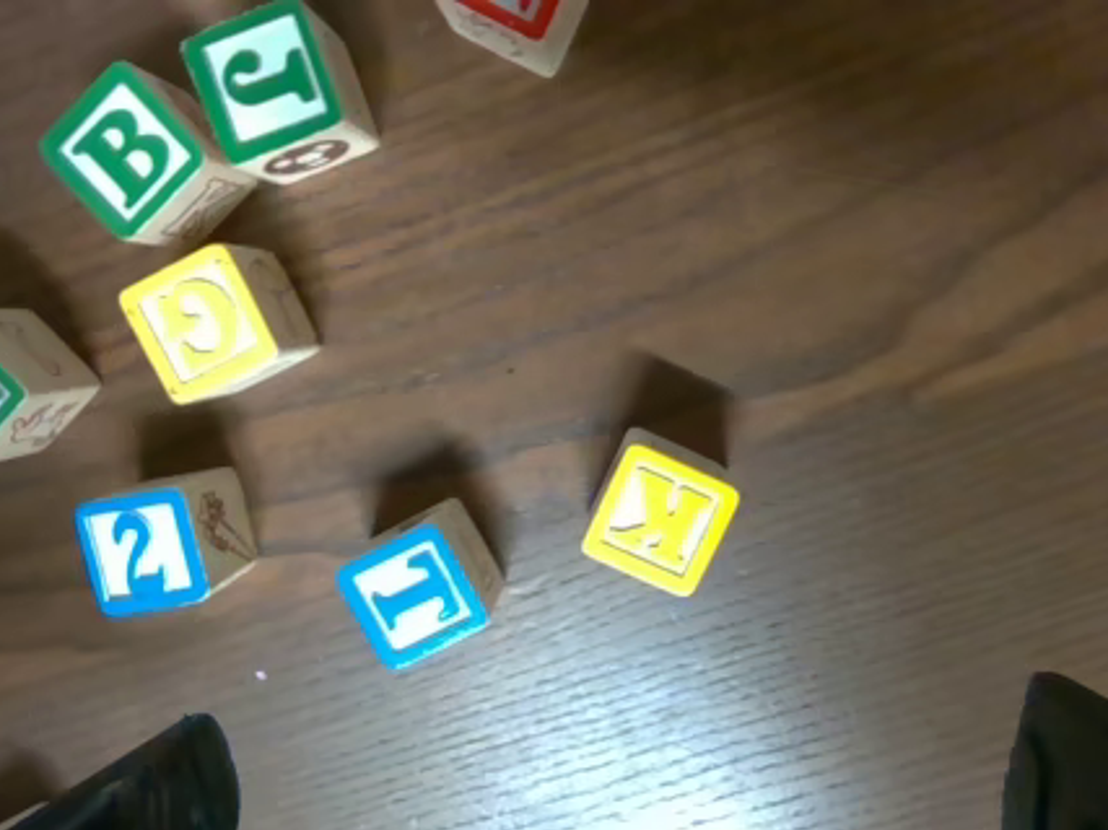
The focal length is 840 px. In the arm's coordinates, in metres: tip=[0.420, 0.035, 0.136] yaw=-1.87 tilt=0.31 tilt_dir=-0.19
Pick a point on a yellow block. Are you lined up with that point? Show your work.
Yellow block: pixel (208, 312)
Where the gripper would land: (620, 551)
Gap right in the image ≈ -0.098 m
Gap up in the image ≈ 0.058 m
Image right, in the arm's axes = (cos(yaw), sin(yaw)) = (cos(-1.87), sin(-1.87)) = (-0.295, -0.956)
Image up, in the arm's axes = (-sin(yaw), cos(yaw)) = (0.956, -0.295)
Move = gap right × image right + gap up × image up = -0.098 × (-0.295, -0.956) + 0.058 × (0.956, -0.295) = (0.084, 0.077) m
Target = tip + move = (0.420, 0.035) + (0.084, 0.077) = (0.504, 0.112) m
Distance to move = √(0.084² + 0.077²) = 0.114 m
Lined up (within 0.02 m)? 0.114 ≥ 0.02, so no
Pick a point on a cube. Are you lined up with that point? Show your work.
Cube: pixel (665, 509)
Where the gripper would land: (620, 551)
Gap right in the image ≈ 0.010 m
Gap up in the image ≈ 0.011 m
Image right, in the arm's axes = (cos(yaw), sin(yaw)) = (cos(-1.87), sin(-1.87)) = (-0.295, -0.956)
Image up, in the arm's axes = (-sin(yaw), cos(yaw)) = (0.956, -0.295)
Move = gap right × image right + gap up × image up = 0.010 × (-0.295, -0.956) + 0.011 × (0.956, -0.295) = (0.008, -0.013) m
Target = tip + move = (0.420, 0.035) + (0.008, -0.013) = (0.428, 0.022) m
Distance to move = √(0.008² + (-0.013)²) = 0.015 m
Lined up (within 0.02 m)? 0.015 < 0.02, so yes
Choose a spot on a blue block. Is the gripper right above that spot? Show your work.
Blue block: pixel (138, 543)
Where the gripper would land: (620, 551)
Gap right in the image ≈ -0.121 m
Gap up in the image ≈ 0.000 m
Image right, in the arm's axes = (cos(yaw), sin(yaw)) = (cos(-1.87), sin(-1.87)) = (-0.295, -0.956)
Image up, in the arm's axes = (-sin(yaw), cos(yaw)) = (0.956, -0.295)
Move = gap right × image right + gap up × image up = -0.121 × (-0.295, -0.956) + 0.000 × (0.956, -0.295) = (0.036, 0.116) m
Target = tip + move = (0.420, 0.035) + (0.036, 0.116) = (0.456, 0.151) m
Distance to move = √(0.036² + 0.116²) = 0.121 m
Lined up (within 0.02 m)? 0.121 ≥ 0.02, so no
